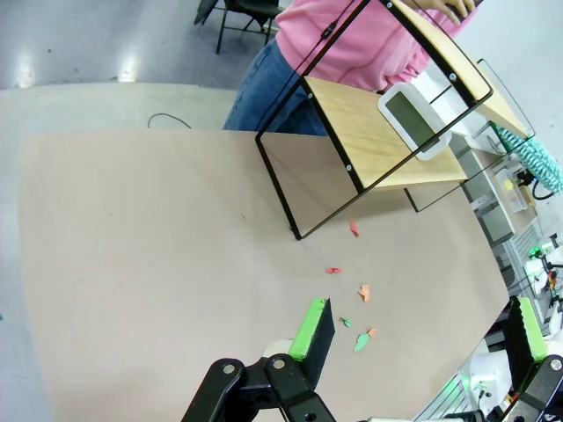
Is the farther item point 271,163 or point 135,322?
point 271,163

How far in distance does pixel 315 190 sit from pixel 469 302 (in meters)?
0.491

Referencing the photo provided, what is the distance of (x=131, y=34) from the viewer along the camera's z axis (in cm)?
137.0

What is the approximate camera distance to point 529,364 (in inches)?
3.25

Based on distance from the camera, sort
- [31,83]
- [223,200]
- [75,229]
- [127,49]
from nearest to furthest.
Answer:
[75,229] → [223,200] → [31,83] → [127,49]

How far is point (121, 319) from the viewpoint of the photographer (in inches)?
13.06

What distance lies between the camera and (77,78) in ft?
3.580

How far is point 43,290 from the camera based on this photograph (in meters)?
0.274

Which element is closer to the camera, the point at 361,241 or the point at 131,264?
the point at 131,264

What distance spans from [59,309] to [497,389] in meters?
0.994

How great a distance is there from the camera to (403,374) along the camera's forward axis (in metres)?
0.497

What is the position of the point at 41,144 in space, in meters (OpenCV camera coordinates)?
(-0.345, -0.116, 0.339)

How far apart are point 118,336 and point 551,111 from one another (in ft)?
7.798

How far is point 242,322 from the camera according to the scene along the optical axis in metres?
0.418

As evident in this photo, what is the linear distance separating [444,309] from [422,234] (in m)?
0.182

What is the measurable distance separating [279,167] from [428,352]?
46.1cm

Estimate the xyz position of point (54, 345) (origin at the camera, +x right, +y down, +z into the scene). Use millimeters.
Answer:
(-248, 126, 257)

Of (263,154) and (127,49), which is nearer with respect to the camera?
(263,154)

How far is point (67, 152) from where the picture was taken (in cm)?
36.7

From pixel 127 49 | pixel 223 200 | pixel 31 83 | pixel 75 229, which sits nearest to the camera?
pixel 75 229

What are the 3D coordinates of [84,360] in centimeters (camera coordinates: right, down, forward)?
(-22.1, 14.4, 27.4)

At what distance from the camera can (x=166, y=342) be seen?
35.9cm

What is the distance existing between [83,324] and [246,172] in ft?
1.225
